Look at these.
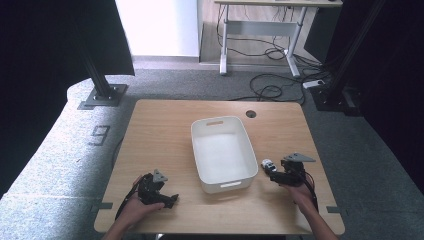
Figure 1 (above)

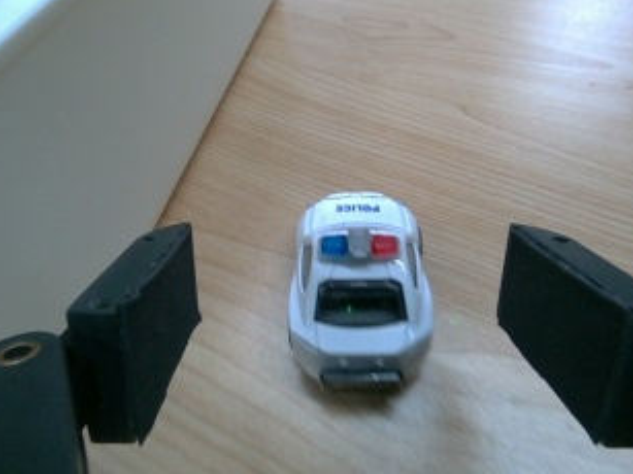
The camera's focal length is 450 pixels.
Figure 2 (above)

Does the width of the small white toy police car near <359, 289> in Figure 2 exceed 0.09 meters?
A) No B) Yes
A
